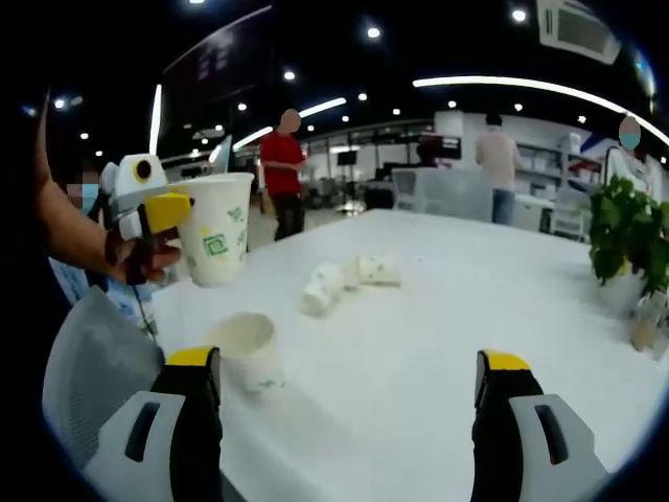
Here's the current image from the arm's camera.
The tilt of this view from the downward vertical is 70°.
